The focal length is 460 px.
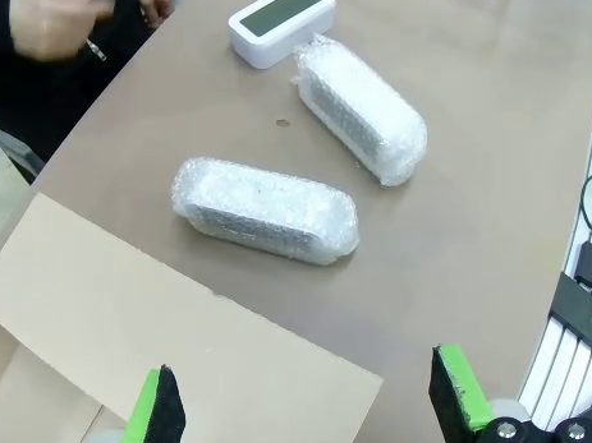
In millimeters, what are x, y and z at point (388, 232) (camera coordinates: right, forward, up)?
(96, 474, -12)

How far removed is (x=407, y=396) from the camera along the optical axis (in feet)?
1.348

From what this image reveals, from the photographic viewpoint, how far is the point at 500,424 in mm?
93

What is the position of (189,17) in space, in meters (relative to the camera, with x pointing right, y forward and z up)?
(-0.149, 0.606, 0.293)

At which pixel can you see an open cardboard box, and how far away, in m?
[99,359], 0.325 m

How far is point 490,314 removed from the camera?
0.438m

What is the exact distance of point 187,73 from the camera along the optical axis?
0.564 metres

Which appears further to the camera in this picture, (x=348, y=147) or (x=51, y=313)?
(x=348, y=147)

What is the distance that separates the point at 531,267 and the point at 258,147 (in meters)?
0.330

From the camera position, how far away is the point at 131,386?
31.7 centimetres

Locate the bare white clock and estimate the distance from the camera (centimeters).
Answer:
[281, 22], 53.2 centimeters

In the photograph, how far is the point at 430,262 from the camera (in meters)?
0.461

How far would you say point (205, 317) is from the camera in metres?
0.337

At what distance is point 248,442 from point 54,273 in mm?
211

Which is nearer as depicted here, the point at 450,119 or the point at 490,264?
the point at 490,264

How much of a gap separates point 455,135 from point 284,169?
206mm

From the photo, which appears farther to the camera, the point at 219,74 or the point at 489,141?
the point at 219,74

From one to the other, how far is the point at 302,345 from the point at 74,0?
41.9 cm

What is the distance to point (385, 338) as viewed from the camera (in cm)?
43.2
